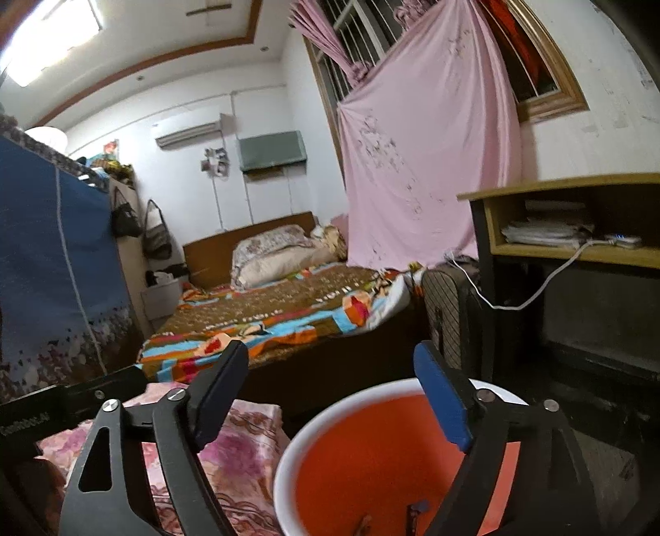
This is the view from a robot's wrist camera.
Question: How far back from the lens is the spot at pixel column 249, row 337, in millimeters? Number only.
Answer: 842

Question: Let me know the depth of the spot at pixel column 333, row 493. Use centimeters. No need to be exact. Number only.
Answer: 22

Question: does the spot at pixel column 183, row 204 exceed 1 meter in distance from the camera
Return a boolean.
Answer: True

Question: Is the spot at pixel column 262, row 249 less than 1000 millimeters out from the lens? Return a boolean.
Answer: False

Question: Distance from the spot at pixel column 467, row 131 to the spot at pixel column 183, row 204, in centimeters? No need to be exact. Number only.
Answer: 256

